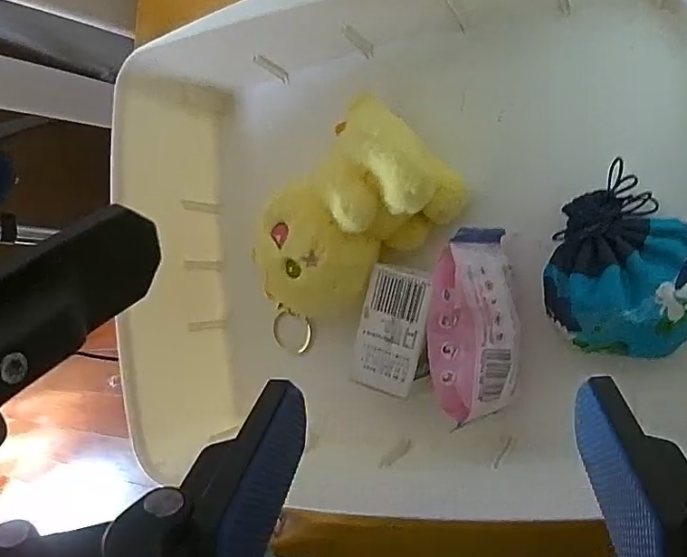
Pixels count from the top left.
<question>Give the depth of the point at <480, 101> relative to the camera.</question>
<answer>27.1 cm</answer>
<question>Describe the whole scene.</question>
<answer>A pale plastic bin holds a fuzzy yellow toy with a metal ring, a small white box with a barcode, a pink and white packet, and a blue pouch tied with dark cord. Black gripper fingers with ridged blue pads reach in from the bottom of the view. Beyond the bin on the left, a shiny brown floor catches bright light.</answer>
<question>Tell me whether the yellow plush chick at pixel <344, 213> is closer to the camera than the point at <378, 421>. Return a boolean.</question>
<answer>true</answer>
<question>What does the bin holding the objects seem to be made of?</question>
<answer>Rigid plastic</answer>
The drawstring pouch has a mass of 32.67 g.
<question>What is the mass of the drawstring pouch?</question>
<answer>32.67 g</answer>
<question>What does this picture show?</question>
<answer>A robot gripper is held over a white plastic bin containing a yellow plush toy, a small box with a barcode, a pink packet and a blue drawstring pouch.</answer>
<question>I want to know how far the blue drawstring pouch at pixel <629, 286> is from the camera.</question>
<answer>20.0 cm</answer>
